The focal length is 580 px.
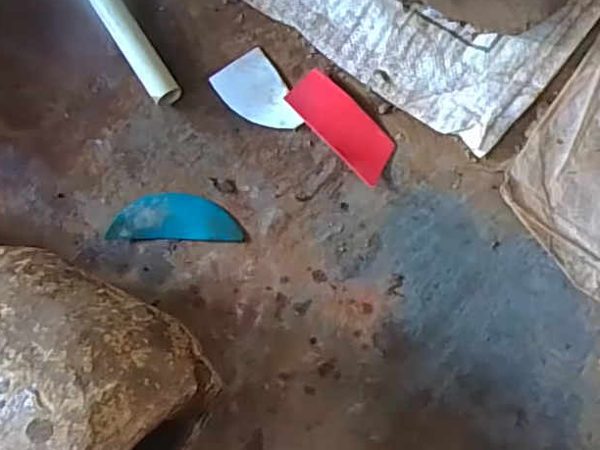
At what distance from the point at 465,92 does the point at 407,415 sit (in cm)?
28.0

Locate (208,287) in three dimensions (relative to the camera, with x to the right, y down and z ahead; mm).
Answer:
(-82, 55, 510)

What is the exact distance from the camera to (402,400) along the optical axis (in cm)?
51.0

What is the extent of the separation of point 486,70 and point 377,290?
0.695 feet

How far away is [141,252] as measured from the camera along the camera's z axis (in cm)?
51.7

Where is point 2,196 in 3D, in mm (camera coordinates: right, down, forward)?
(-278, -27, 520)

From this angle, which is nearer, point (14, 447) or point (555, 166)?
point (14, 447)

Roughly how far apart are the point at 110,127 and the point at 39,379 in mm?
256

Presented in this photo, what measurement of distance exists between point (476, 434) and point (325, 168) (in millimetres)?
257

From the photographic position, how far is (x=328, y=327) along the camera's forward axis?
513mm

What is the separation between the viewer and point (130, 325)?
0.389 metres

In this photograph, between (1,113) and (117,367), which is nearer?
(117,367)

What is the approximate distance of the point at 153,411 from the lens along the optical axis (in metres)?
0.355

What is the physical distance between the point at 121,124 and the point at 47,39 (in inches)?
4.11

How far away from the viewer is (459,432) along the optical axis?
1.657 feet

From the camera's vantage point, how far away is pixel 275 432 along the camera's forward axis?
50.5 cm

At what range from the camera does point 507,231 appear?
1.681 feet

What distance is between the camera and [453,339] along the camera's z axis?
1.673ft

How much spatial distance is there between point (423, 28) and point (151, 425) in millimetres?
396

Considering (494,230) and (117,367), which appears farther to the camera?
(494,230)

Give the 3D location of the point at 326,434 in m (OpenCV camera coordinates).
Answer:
(0.022, 0.179, 0.504)
